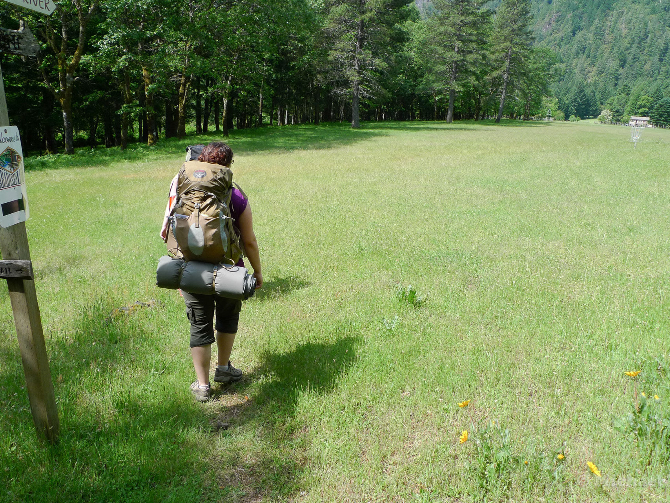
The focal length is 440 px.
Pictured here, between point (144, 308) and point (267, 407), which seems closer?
point (267, 407)

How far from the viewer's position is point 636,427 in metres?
3.20

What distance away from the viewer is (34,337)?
112 inches

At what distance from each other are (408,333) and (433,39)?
58437mm

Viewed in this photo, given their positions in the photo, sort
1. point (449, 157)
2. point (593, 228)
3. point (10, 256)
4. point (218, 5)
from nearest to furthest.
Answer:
point (10, 256), point (593, 228), point (449, 157), point (218, 5)

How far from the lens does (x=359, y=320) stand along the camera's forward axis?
520cm

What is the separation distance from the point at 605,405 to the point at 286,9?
32.3 meters

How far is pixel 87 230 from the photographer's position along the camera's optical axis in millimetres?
9526

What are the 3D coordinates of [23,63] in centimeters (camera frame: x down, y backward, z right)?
(-1191, -2742, -1976)

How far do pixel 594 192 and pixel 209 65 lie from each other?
21.7m

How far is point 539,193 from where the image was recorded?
41.7 feet

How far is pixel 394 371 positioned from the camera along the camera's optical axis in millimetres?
4177

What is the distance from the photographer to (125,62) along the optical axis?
21.6m

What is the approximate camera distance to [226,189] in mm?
3300

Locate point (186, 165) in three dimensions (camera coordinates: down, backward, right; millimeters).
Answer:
(-679, -3426, -1173)

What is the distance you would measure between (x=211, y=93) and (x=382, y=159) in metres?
19.1

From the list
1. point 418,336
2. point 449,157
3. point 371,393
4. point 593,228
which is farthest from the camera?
point 449,157

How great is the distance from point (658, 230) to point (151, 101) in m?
28.4

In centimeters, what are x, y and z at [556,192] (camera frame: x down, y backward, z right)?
(-174, -1299, 653)

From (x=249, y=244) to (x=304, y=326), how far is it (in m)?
1.73

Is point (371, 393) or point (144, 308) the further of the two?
point (144, 308)

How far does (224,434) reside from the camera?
3459 mm
